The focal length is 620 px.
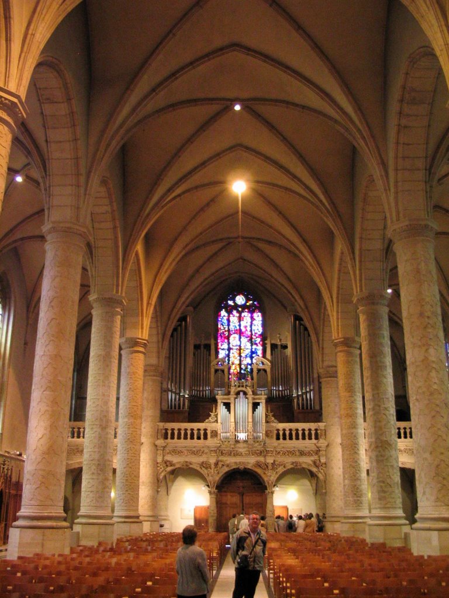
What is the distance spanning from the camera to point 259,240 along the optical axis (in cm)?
2522

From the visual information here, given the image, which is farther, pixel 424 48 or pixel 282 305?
pixel 282 305

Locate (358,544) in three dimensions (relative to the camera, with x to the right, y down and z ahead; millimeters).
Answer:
(3125, 5726, 14445)

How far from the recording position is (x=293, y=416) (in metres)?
28.0

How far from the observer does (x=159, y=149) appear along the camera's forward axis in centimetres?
1841

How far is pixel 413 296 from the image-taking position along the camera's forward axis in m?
12.3

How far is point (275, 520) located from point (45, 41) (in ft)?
64.0

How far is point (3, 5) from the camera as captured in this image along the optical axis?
29.0 feet

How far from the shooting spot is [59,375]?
38.9 ft

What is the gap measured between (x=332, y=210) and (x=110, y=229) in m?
6.56

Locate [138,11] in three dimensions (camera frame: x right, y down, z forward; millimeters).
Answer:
(-1899, -6384, 13750)

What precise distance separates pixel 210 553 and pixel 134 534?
7.17m

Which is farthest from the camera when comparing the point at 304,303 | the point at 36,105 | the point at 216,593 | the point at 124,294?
the point at 304,303

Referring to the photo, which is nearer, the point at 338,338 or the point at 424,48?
the point at 424,48

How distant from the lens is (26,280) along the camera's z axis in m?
24.5

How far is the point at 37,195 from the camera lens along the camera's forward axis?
2009 centimetres

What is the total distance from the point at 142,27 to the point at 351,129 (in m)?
5.35

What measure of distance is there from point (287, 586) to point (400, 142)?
9.58 m

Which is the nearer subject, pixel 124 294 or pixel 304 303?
pixel 124 294

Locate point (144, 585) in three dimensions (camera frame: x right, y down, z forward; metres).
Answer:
(-0.84, 2.99, 6.48)

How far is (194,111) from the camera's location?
1748 centimetres

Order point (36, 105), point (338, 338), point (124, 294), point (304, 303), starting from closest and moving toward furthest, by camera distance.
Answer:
point (36, 105), point (124, 294), point (338, 338), point (304, 303)

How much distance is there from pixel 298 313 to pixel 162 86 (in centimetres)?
1580
